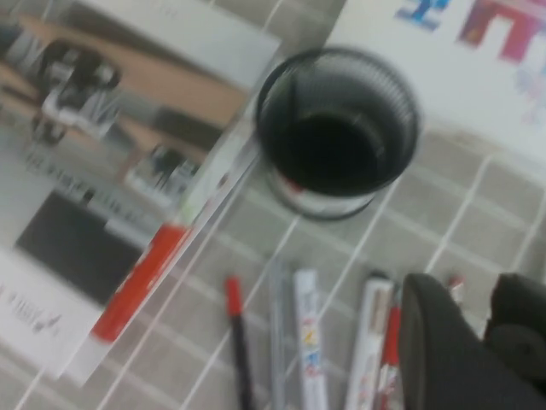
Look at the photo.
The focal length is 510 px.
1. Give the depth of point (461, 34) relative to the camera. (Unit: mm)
About 380 mm.
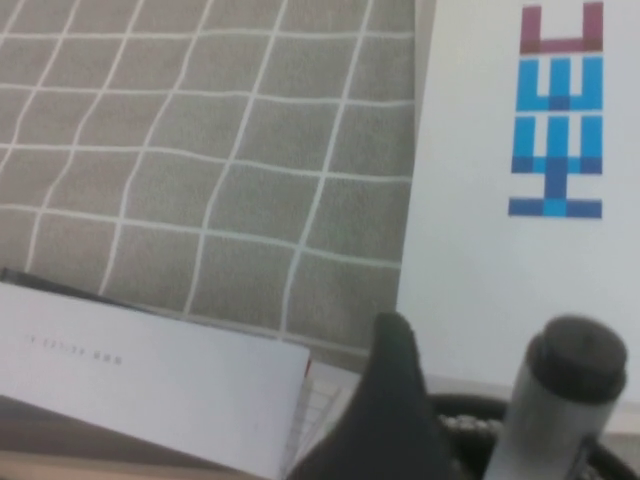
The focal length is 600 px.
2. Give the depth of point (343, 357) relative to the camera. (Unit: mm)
About 238 mm.
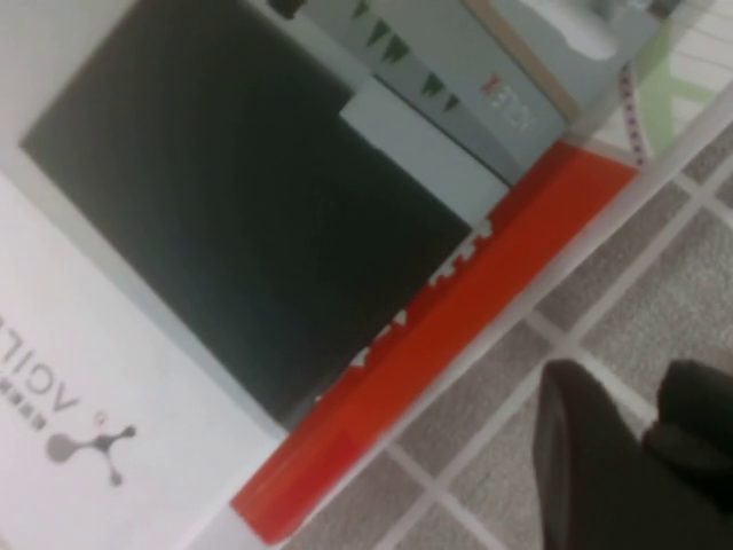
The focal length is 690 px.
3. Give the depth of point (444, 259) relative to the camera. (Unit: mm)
About 124 mm.
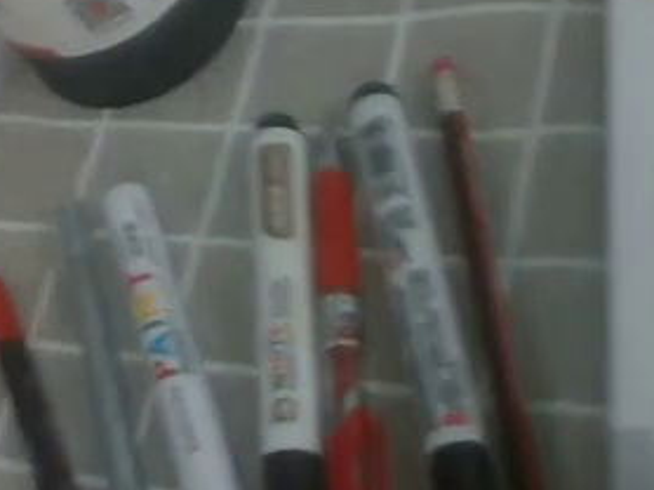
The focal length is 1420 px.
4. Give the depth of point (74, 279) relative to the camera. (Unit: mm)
About 427 mm.
